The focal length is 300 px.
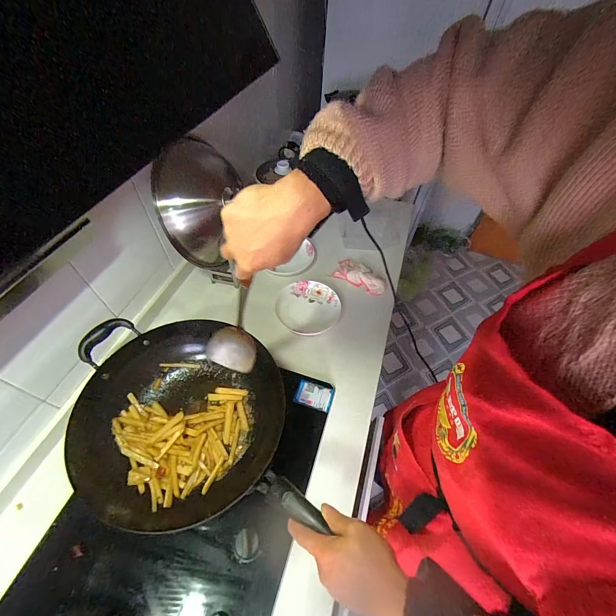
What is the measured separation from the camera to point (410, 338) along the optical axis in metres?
1.75

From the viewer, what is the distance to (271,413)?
0.59 metres

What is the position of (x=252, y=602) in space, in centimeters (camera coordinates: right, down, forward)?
(-8.8, 46.9, 47.3)

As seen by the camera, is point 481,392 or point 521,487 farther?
point 481,392

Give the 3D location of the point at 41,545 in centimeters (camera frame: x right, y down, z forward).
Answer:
(-44.0, 39.2, 48.9)

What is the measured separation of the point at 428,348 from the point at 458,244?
0.90 meters

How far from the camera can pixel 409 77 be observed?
28.4cm

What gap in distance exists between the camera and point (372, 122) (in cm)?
27.3

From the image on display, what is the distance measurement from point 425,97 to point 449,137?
0.05 metres

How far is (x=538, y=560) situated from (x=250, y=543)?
45.9 cm

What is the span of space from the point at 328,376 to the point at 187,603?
0.46m

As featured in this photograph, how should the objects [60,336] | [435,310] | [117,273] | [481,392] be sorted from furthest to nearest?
[435,310], [117,273], [60,336], [481,392]

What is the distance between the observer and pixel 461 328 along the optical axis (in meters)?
1.87

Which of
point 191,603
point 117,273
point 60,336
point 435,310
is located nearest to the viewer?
point 191,603

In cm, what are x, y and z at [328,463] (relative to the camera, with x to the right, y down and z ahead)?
(4.2, 31.4, 60.0)

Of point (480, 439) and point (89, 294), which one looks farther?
point (89, 294)

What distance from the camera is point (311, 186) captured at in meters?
0.29

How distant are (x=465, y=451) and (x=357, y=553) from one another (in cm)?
15.9

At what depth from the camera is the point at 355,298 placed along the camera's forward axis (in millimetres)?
876

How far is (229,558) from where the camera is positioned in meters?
0.51

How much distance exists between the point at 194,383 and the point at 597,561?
600 mm

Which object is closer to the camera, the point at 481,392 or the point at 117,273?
the point at 481,392

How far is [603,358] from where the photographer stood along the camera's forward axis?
0.652 ft
